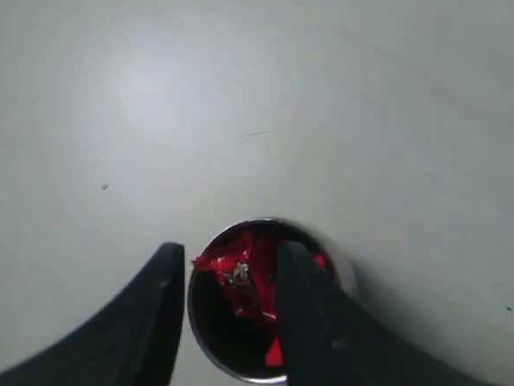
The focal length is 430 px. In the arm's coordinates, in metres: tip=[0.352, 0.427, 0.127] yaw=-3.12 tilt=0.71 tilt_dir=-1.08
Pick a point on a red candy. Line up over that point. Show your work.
Red candy: pixel (240, 274)
Going straight down, the gripper lands at: (316, 274)
Error right in the image: about -0.020 m
Error up in the image: about -0.001 m
Image right, in the arm's axes = (cos(yaw), sin(yaw)) = (cos(-3.12), sin(-3.12)) = (-1.000, -0.022)
Image up, in the arm's axes = (-sin(yaw), cos(yaw)) = (0.022, -1.000)
Move = error right * image right + error up * image up = -0.020 * (-1.000, -0.022) + (-0.001) * (0.022, -1.000) = (0.020, 0.001) m
Goal = tip + move = (0.352, 0.427) + (0.020, 0.001) = (0.372, 0.428) m
Length of the move = sqrt(0.020^2 + 0.001^2) = 0.02002 m
Already lined up (within 0.02 m)? 0.02002 >= 0.02, so no
